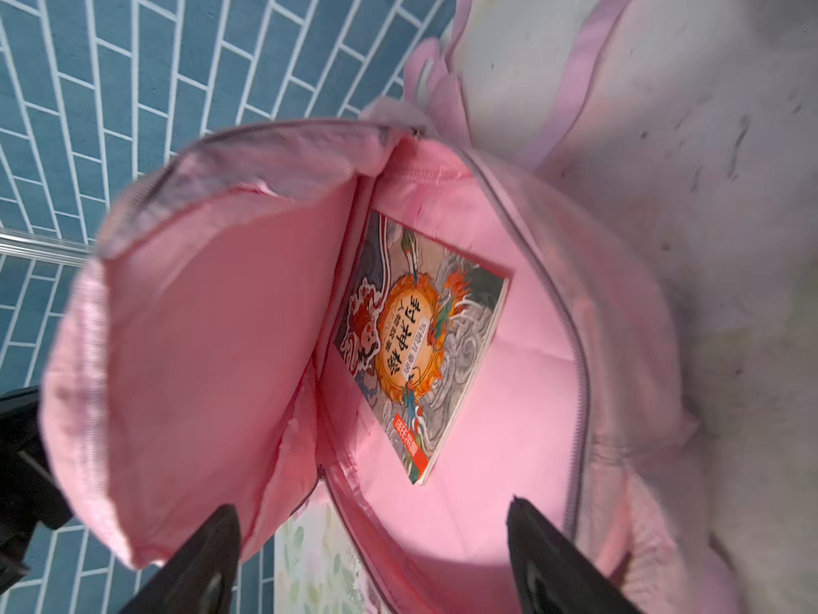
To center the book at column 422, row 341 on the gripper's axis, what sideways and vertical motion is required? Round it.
right 4 centimeters, then down 2 centimeters
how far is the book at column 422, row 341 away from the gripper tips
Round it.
14 centimeters
